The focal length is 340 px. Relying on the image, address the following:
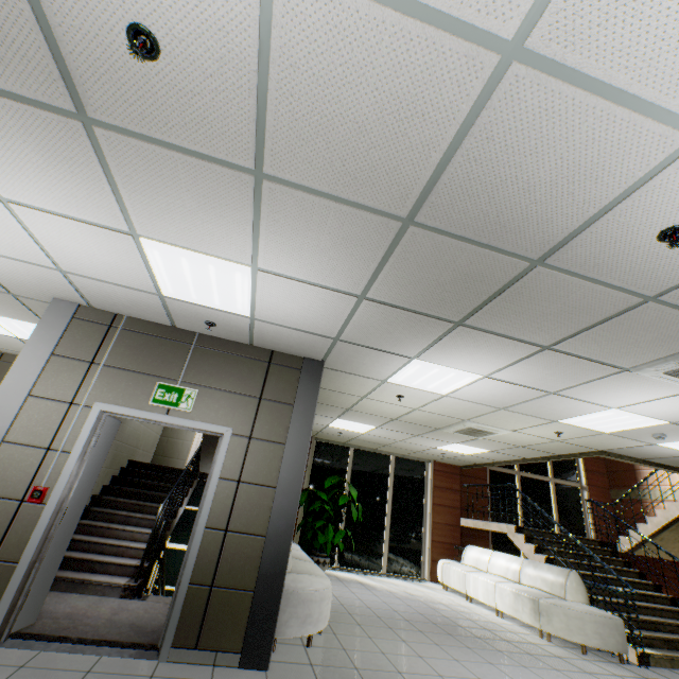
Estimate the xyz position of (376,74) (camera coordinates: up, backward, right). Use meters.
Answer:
(1.20, -1.53, 0.17)

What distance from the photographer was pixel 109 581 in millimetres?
4555

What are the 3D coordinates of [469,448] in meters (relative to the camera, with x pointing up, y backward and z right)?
(-2.72, -8.49, 3.25)

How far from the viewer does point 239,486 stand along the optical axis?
12.8 feet

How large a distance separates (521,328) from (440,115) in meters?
2.24

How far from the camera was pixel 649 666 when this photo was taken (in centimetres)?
536

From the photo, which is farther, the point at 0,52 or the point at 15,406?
the point at 15,406

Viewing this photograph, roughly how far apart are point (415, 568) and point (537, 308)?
9.79 metres

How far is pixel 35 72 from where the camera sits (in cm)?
175

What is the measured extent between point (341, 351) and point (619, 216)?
299cm

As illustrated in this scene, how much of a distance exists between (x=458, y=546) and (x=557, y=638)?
3.96 meters

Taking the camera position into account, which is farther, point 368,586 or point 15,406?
point 368,586

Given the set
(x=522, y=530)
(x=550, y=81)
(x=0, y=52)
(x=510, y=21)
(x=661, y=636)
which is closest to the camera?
(x=510, y=21)

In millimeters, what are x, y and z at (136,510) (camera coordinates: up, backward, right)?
(-3113, -6168, -3691)

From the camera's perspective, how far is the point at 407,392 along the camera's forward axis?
5.37 meters

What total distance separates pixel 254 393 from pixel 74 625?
2.98 meters

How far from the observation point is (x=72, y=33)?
1568 millimetres

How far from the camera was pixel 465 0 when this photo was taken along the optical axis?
4.18 ft

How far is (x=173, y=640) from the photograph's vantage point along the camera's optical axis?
128 inches

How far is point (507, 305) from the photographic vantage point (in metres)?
2.93

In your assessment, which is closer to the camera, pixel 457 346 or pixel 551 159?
pixel 551 159

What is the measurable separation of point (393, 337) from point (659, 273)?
7.26ft

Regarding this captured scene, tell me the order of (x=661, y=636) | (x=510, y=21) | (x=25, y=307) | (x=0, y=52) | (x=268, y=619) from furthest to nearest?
(x=661, y=636), (x=25, y=307), (x=268, y=619), (x=0, y=52), (x=510, y=21)
